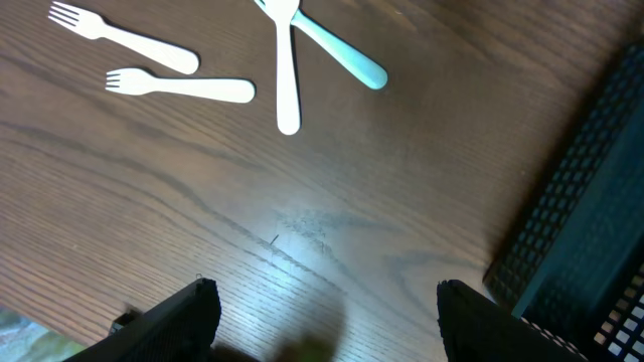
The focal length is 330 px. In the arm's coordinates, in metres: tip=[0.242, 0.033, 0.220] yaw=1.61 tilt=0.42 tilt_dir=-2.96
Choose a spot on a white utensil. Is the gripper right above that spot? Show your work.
White utensil: at (131, 80)
Spot straight below the gripper: (338, 206)
Offset right in the picture ≈ -0.216 m
Offset up in the picture ≈ 0.128 m
Picture right, in the arm's axes = (cos(yaw), sin(yaw)) = (cos(1.61), sin(1.61)) = (-0.039, 0.999)
Picture up, in the arm's axes = (-sin(yaw), cos(yaw)) = (-0.999, -0.039)
Move = offset right * picture right + offset up * picture up = -0.216 * (-0.039, 0.999) + 0.128 * (-0.999, -0.039) = (-0.119, -0.221) m
Target = tip + move = (0.242, 0.033) + (-0.119, -0.221) = (0.123, -0.188) m
Distance to move = sqrt((-0.119)^2 + (-0.221)^2) = 0.251 m
Lined up (within 0.02 m)? 0.251 >= 0.02, so no
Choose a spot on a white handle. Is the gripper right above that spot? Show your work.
White handle: at (177, 58)
Spot straight below the gripper: (338, 206)
Offset right in the picture ≈ -0.165 m
Offset up in the picture ≈ 0.149 m
Picture right, in the arm's axes = (cos(yaw), sin(yaw)) = (cos(1.61), sin(1.61)) = (-0.039, 0.999)
Picture up, in the arm's axes = (-sin(yaw), cos(yaw)) = (-0.999, -0.039)
Move = offset right * picture right + offset up * picture up = -0.165 * (-0.039, 0.999) + 0.149 * (-0.999, -0.039) = (-0.142, -0.171) m
Target = tip + move = (0.242, 0.033) + (-0.142, -0.171) = (0.100, -0.138) m
Distance to move = sqrt((-0.142)^2 + (-0.171)^2) = 0.222 m
Lined up (within 0.02 m)? 0.222 >= 0.02, so no
